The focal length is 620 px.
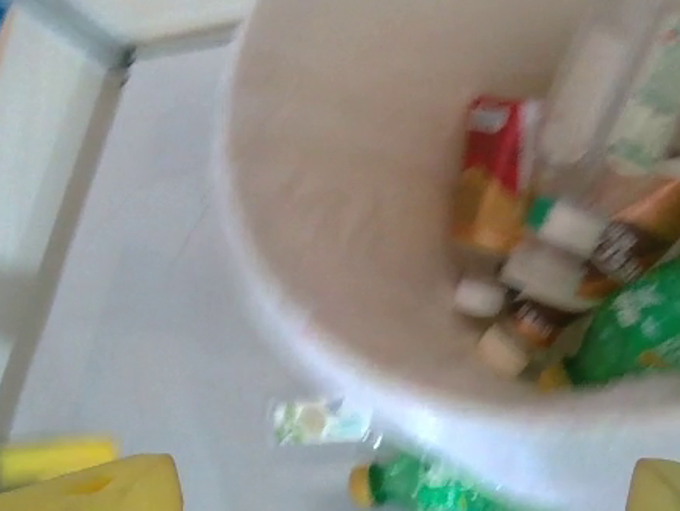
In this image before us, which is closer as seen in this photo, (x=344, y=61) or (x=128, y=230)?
(x=344, y=61)

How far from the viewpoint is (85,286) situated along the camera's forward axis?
742 millimetres

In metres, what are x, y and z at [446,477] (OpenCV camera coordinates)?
(0.068, 0.142, 0.385)

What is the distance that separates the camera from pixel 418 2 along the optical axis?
31.4cm

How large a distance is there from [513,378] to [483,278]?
6.3 cm

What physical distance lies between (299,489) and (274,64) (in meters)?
0.364

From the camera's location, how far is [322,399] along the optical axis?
0.454m

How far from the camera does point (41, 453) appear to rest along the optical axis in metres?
0.352

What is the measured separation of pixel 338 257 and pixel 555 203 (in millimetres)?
132

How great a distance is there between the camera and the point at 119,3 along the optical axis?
80.0cm

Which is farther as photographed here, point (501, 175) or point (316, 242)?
point (501, 175)

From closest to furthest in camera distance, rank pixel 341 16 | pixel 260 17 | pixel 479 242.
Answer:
pixel 260 17, pixel 341 16, pixel 479 242

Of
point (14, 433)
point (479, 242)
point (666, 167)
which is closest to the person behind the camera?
point (666, 167)

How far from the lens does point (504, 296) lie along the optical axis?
0.365 m

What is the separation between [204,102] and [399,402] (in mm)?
642

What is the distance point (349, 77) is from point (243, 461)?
0.370 m

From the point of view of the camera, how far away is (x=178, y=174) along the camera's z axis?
2.368ft

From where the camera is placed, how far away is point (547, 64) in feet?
1.191

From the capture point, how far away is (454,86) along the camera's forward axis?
358 millimetres

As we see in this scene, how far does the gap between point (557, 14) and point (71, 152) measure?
0.709 meters

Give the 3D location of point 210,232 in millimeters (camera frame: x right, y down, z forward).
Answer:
(-135, -25, 663)

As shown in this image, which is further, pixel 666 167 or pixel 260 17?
pixel 666 167

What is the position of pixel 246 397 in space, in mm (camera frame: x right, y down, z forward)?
(-84, 129, 565)
